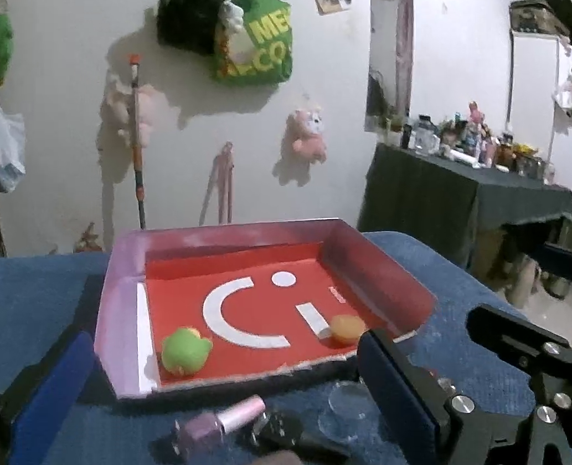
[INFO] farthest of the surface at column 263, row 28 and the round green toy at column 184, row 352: surface at column 263, row 28
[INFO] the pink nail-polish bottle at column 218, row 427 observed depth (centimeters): 21.2
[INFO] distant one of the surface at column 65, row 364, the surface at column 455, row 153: surface at column 455, row 153
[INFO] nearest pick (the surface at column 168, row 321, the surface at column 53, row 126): surface at column 168, row 321
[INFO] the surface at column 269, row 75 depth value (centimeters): 125.4
